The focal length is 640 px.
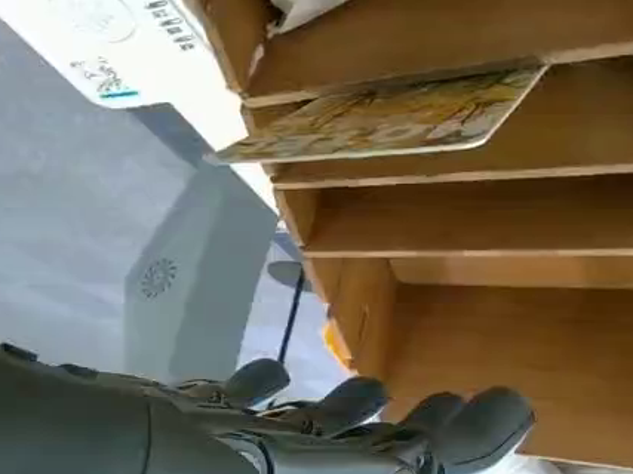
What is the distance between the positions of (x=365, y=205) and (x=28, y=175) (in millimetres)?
2366

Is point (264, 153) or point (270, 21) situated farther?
point (270, 21)

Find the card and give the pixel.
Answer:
[393,117]

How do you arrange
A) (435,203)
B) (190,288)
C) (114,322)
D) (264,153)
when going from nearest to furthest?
(264,153), (435,203), (190,288), (114,322)

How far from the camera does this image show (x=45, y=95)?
5.945 feet

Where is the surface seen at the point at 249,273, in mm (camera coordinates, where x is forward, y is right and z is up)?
(1450, -149, -83)

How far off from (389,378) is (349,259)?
5.1cm

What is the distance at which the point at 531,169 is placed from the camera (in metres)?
0.147

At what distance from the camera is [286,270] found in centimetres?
263.7

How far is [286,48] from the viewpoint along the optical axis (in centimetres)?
16.9

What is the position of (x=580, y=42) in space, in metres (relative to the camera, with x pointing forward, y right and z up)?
(0.128, 0.053, 0.039)

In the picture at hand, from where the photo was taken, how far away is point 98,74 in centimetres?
25.9

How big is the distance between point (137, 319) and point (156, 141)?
734 millimetres

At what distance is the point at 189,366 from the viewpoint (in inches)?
50.27

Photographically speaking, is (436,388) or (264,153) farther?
(436,388)

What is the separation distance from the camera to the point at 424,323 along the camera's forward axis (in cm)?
24.5

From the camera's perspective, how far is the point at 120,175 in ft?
7.098

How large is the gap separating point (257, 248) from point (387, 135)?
1.365 metres
